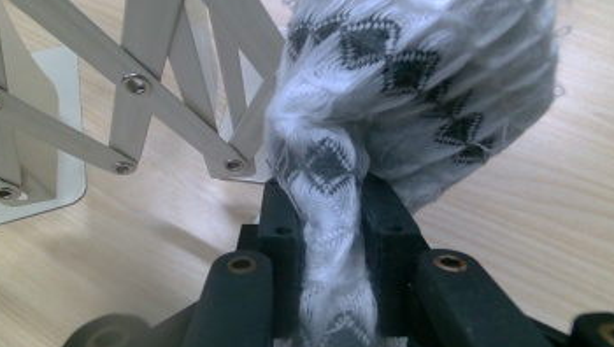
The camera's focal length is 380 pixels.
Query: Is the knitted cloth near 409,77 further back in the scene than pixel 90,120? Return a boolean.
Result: false
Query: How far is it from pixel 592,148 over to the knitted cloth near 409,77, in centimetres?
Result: Straight line: 21.8 cm.
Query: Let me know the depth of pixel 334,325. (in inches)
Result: Pixel 334,325 sits about 2.9 in away.
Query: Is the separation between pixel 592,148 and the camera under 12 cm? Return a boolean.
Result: false
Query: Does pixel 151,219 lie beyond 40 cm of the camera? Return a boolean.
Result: false
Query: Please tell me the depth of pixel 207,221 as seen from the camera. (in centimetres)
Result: Around 20.5 cm.
